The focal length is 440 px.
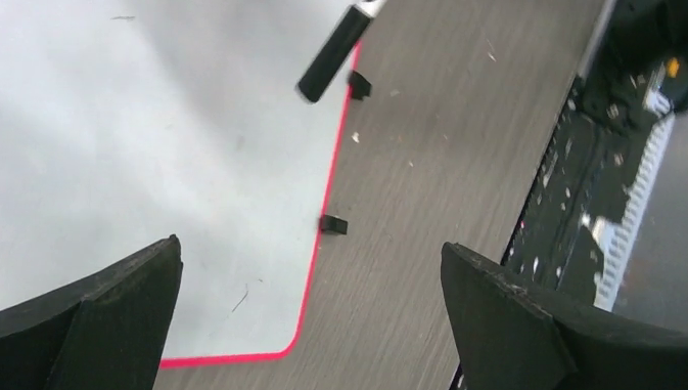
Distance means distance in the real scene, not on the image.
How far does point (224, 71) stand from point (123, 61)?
0.07 meters

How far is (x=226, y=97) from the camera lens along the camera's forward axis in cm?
29.1

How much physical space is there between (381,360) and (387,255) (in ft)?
0.33

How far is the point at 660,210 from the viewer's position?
514mm

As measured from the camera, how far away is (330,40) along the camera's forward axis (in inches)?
7.03

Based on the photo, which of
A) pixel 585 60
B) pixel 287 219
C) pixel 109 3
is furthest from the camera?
pixel 585 60

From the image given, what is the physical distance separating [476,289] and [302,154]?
0.27 metres

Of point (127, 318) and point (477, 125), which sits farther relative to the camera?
point (477, 125)

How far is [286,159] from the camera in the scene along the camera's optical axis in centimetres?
35.3

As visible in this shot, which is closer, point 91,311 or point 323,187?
point 91,311

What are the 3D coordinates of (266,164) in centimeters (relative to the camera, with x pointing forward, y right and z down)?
(33.1, -5.9, -2.3)

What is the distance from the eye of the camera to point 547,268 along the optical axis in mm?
473

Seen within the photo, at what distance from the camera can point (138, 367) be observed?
110 mm

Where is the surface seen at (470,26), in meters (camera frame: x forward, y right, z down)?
(0.500, 0.140, -0.188)

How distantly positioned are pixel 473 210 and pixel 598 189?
0.15 metres

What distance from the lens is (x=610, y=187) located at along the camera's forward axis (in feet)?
1.65

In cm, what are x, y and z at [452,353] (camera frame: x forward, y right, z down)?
(43.9, 10.5, 15.5)

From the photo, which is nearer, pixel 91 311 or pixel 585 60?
pixel 91 311

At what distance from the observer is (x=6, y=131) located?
18.0 centimetres

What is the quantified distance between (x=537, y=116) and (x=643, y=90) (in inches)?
5.33

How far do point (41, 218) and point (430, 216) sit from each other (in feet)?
1.14

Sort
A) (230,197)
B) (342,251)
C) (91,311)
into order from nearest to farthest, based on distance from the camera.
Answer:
(91,311), (230,197), (342,251)

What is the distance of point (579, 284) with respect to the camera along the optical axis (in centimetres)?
47.7
